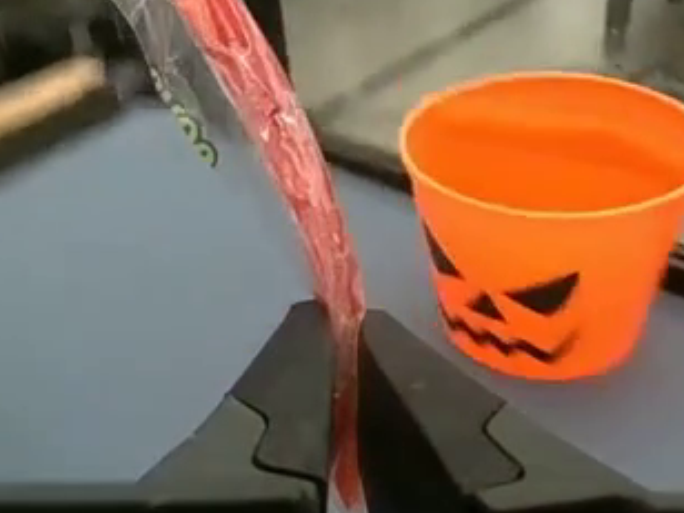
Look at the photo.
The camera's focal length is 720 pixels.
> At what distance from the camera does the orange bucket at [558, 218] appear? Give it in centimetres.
31.4
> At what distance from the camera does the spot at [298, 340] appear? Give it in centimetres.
9.1
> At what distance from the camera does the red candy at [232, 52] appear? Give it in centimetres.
10.8
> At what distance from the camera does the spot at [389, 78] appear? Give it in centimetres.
280.5
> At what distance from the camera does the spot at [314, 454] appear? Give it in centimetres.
6.4
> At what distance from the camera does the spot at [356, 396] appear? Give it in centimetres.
9.8
